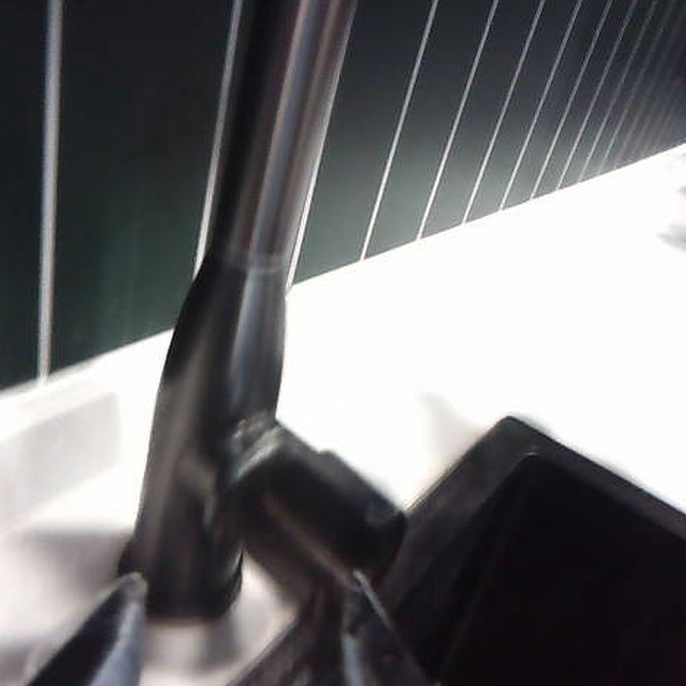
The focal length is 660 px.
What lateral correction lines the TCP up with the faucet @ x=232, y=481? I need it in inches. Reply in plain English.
Laterally, the faucet @ x=232, y=481 lies away from the gripper tips by 0.6 inches to the left.
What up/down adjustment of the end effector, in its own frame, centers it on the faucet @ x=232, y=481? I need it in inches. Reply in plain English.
The TCP, moving up or down in gripper coordinates to center on the faucet @ x=232, y=481, needs to go 2.3 inches down.
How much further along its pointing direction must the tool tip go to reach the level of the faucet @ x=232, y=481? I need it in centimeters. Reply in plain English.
The along-axis distance from the fingertips to the faucet @ x=232, y=481 works out to 9.2 centimeters.
